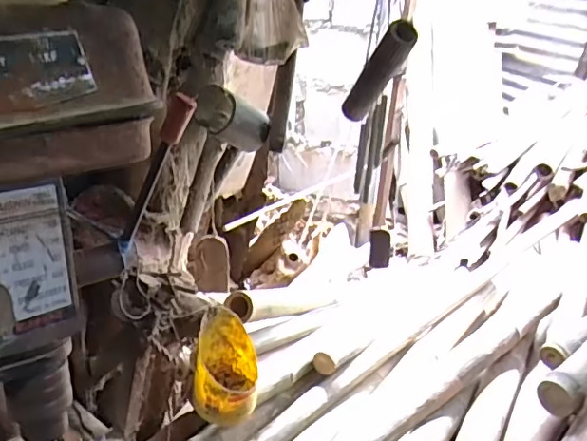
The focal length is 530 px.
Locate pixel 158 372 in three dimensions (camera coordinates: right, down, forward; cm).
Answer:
(-22.8, 25.5, 90.1)

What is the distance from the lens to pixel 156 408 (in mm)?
934

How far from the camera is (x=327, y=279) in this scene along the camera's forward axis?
1650 mm

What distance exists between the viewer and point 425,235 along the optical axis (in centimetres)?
229.0

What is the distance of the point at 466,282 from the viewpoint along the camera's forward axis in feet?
5.18

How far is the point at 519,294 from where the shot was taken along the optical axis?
4.442 ft

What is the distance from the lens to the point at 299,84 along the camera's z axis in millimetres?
2225

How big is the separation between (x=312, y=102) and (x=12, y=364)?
1996mm

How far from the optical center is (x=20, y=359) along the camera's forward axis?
1.082ft

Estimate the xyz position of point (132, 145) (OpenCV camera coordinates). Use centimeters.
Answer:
(-9.5, -4.4, 31.5)

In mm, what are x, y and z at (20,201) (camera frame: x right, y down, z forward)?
(-158, -11, 310)

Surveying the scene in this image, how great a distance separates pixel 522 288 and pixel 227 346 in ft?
2.85

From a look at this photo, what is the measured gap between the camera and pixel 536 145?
212.3 centimetres

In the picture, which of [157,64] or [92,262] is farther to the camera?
[157,64]

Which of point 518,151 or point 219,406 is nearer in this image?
point 219,406

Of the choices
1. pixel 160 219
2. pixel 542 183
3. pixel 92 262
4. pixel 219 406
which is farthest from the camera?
pixel 542 183

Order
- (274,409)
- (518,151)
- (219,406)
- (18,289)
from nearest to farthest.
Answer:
(18,289) → (219,406) → (274,409) → (518,151)

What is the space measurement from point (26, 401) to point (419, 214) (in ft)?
6.98

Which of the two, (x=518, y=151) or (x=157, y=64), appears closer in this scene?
(x=157, y=64)

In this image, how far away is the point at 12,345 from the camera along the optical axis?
0.32 metres

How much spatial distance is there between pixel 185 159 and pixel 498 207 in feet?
4.51

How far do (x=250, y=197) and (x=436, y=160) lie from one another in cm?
102.6

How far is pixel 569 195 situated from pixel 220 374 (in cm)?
153.4
